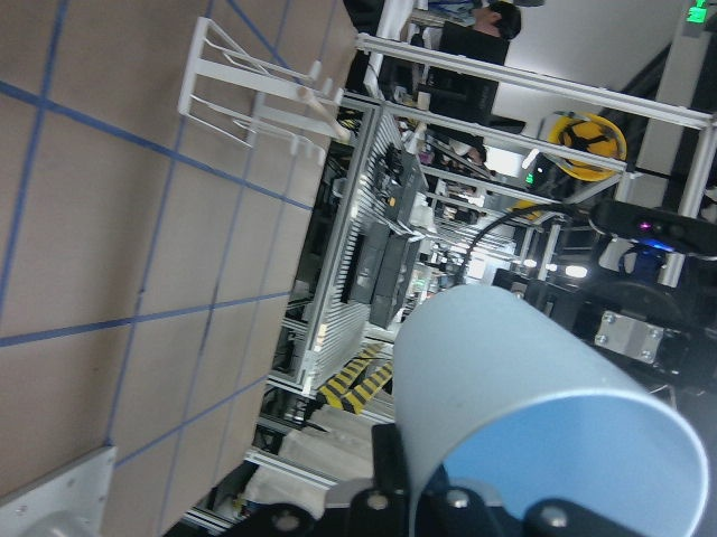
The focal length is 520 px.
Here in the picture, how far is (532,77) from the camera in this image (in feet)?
4.11

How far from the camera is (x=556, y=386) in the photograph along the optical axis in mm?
119

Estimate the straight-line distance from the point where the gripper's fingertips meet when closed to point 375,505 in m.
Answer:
0.05

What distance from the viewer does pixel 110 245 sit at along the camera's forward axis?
1.934 feet

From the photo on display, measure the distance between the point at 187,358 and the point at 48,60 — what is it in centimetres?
50.1

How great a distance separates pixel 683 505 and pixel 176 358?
0.76 m

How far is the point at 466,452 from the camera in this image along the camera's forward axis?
0.612 feet

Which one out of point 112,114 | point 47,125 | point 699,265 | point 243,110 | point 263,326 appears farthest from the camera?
point 263,326

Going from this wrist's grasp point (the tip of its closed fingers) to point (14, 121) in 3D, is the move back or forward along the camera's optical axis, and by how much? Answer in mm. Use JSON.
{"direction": "forward", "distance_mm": 277}

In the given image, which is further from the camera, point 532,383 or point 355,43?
point 355,43

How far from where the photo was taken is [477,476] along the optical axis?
18.2 cm

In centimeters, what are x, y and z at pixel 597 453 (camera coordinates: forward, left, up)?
(16.3, -7.4, -5.8)

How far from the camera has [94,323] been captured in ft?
1.98

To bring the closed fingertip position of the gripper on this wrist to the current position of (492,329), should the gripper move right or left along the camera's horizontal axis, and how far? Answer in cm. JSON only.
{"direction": "right", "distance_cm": 2.6}

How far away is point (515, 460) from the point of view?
0.598ft

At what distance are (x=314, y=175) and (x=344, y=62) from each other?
0.796ft

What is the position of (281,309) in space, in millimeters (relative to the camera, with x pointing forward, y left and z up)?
(1159, 178, -87)

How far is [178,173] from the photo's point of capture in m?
0.67

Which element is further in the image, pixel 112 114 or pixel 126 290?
pixel 126 290

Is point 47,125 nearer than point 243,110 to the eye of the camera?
Yes

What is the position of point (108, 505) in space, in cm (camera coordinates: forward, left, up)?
(74.3, 36.4, -33.7)

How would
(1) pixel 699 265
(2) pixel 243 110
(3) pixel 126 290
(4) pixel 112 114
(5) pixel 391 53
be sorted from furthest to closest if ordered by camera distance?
(5) pixel 391 53 → (2) pixel 243 110 → (3) pixel 126 290 → (4) pixel 112 114 → (1) pixel 699 265

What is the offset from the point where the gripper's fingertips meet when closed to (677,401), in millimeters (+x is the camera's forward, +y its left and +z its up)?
(122, -160, -14)

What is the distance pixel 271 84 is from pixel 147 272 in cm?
28.8

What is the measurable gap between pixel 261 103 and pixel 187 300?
32.5cm

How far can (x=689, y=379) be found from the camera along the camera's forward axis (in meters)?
0.29

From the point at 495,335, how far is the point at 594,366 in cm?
2.8
